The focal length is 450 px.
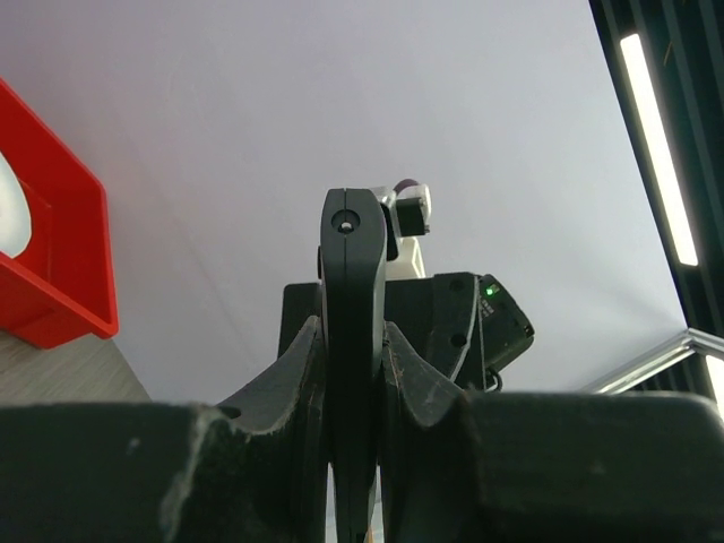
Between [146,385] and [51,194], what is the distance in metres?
0.32

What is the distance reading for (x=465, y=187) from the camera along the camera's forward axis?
0.75 m

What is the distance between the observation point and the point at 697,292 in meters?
2.13

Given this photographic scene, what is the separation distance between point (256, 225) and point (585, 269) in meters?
0.60

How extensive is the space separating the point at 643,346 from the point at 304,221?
712 millimetres

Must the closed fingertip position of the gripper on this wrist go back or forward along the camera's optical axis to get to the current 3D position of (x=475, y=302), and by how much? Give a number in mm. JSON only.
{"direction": "forward", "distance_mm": 79}

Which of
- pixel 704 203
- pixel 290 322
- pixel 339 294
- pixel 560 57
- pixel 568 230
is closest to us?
pixel 339 294

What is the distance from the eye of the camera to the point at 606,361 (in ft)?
2.86

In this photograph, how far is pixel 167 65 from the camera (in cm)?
63.6

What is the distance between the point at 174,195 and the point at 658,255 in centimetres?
87.1

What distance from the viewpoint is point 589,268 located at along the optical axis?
0.82 m

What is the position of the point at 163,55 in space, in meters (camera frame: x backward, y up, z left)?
(-0.632, 0.313, 0.287)

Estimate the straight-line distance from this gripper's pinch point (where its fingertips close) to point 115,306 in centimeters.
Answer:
47.1

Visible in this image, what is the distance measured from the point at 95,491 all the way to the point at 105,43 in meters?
0.76

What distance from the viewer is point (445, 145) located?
2.383ft

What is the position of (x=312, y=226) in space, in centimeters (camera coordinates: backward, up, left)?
(-72.0, 7.6, 8.1)

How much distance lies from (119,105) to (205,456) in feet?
2.43

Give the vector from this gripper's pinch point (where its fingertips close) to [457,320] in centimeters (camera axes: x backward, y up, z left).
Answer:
(-7.3, -0.5, -5.1)

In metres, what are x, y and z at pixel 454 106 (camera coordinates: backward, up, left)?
(-0.715, 0.270, -0.147)

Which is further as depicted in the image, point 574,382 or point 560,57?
point 574,382

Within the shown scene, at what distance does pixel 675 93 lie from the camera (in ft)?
6.05

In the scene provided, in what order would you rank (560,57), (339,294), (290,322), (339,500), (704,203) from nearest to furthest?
(339,294)
(339,500)
(290,322)
(560,57)
(704,203)

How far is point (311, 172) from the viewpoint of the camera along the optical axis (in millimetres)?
702

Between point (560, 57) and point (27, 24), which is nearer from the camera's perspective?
point (27, 24)

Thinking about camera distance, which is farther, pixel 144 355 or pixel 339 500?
pixel 144 355

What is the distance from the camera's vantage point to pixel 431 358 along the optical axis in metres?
0.21

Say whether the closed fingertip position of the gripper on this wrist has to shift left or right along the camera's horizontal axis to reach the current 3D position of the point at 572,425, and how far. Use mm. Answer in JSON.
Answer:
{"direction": "right", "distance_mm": 19}
